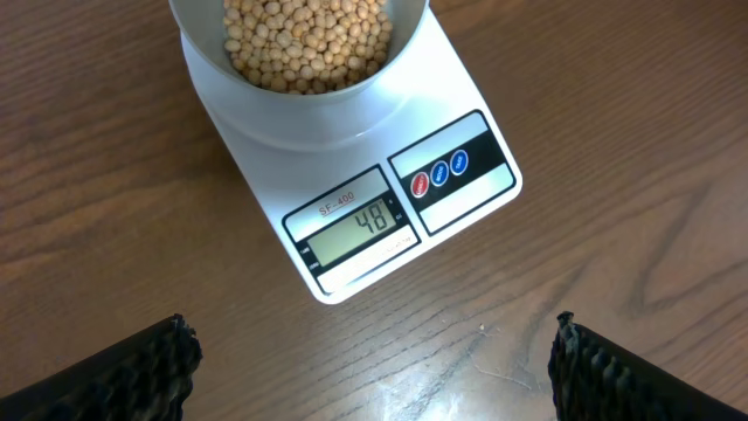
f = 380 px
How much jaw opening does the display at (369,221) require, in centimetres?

The display at (369,221): about 1.8 centimetres.

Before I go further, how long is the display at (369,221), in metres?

Somewhere around 0.050 metres.

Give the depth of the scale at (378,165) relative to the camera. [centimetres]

It's about 23.0 centimetres away.

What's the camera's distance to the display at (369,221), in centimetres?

The camera is 23.1 centimetres from the display at (369,221).

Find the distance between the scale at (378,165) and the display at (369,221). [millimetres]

34 millimetres

